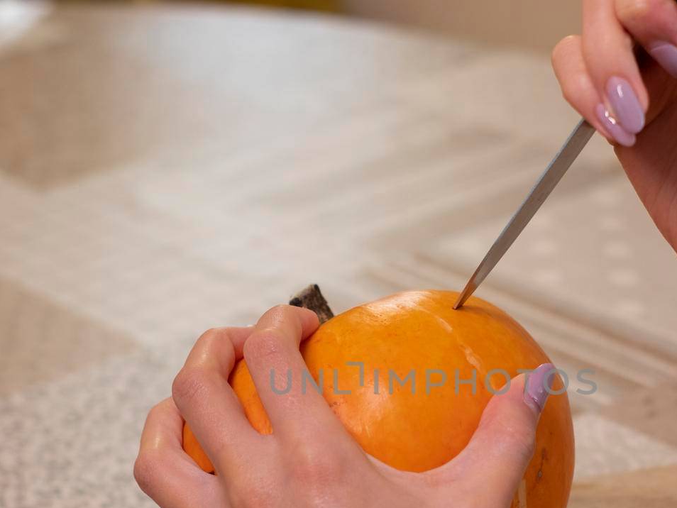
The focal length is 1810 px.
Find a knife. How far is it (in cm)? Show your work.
Position in the image: (530, 204)
Edge pixels: (455, 308), (589, 125)
Apparent size = √((589 − 455)² + (308 − 125)²) = 227 px
Physical size ≈ 9.1 cm
Depth = focal length × physical size / apparent size = 1810 × 9.1 / 227 = 72.6 cm
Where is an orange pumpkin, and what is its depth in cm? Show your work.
Position in the image: (434, 411)
Edge pixels: (318, 329), (567, 493)
Apparent size = √((567 − 318)² + (493 − 329)²) = 298 px
Physical size ≈ 11.9 cm
Depth = focal length × physical size / apparent size = 1810 × 11.9 / 298 = 72.3 cm
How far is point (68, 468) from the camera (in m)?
0.959
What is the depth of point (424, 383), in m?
0.711
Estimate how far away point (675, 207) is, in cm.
81.0
